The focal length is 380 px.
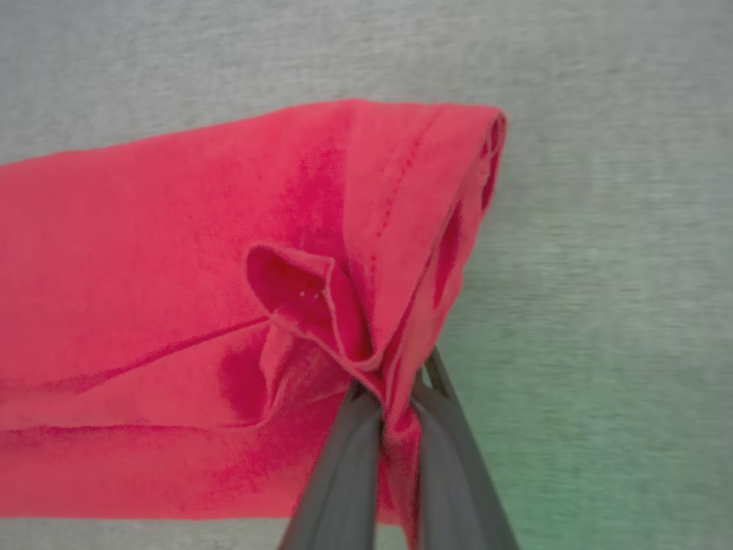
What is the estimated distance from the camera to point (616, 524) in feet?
0.337

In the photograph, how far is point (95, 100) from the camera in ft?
0.531

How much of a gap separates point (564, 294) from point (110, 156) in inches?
6.62

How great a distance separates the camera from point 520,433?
0.110 meters

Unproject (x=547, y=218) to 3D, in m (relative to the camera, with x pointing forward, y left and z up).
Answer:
(0.115, -0.057, 0.017)

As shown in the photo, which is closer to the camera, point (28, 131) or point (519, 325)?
point (519, 325)

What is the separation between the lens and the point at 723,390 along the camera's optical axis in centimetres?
9.8

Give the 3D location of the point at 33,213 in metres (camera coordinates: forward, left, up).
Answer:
(0.153, 0.130, 0.024)

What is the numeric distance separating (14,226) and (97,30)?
92 millimetres

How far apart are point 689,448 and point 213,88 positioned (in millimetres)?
200

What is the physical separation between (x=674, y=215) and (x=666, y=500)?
0.273ft

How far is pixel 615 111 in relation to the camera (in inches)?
4.51

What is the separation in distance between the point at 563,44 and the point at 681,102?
4.2 centimetres

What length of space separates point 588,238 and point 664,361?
1.62 inches

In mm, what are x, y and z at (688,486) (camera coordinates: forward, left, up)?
(99, -91, -60)

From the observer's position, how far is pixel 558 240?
0.371ft

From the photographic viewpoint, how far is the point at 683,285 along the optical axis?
0.103 m

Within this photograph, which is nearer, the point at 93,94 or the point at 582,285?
the point at 582,285

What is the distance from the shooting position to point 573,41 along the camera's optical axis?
12.2cm

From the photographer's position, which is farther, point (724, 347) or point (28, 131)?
point (28, 131)

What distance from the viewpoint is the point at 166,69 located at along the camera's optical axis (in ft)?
0.512
